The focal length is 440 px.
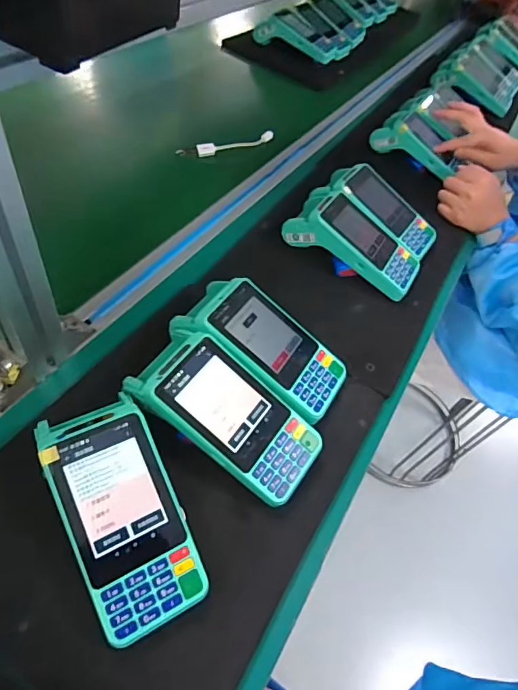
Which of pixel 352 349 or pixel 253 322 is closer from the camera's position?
pixel 253 322

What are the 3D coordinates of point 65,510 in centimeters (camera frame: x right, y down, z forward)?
(-13.3, 11.4, 30.2)

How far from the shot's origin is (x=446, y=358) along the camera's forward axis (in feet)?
2.721

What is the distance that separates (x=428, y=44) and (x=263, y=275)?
111.1 centimetres

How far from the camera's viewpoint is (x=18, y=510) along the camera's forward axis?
0.341m

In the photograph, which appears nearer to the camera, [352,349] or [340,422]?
[340,422]

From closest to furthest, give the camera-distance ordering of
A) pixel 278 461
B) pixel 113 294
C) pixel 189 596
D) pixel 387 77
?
pixel 189 596
pixel 278 461
pixel 113 294
pixel 387 77

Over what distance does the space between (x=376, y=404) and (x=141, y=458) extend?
0.247 meters

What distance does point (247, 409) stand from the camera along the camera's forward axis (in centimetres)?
37.6

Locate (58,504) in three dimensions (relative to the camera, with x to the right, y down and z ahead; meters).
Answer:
(-0.138, 0.110, 0.302)

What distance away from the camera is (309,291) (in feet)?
1.783

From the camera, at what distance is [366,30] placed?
1.116 meters

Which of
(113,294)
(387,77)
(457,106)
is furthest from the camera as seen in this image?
(387,77)

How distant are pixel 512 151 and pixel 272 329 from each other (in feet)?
1.860

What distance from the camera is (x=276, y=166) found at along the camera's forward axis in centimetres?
70.8

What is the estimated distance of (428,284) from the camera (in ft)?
1.903

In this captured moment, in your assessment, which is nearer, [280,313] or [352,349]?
[280,313]

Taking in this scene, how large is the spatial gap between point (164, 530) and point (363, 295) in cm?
36.6

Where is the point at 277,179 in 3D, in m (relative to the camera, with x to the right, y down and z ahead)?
(0.029, -0.256, 0.680)

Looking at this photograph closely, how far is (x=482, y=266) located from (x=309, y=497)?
49.5 cm

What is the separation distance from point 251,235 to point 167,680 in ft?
1.544

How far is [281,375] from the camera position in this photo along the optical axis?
415 millimetres

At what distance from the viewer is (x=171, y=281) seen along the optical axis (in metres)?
0.521
